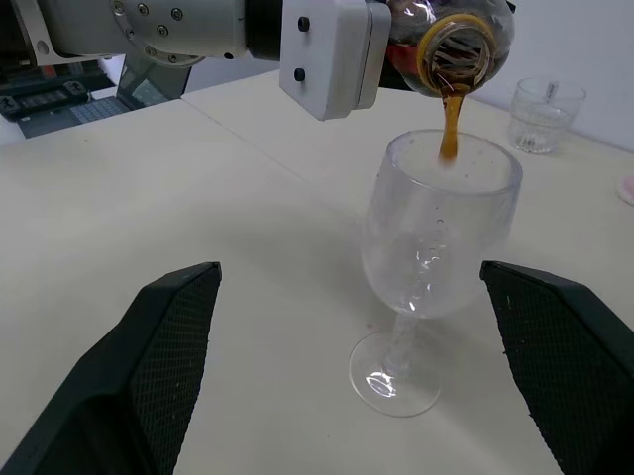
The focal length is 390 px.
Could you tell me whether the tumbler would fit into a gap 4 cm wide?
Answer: No.
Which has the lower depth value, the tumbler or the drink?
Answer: The drink.
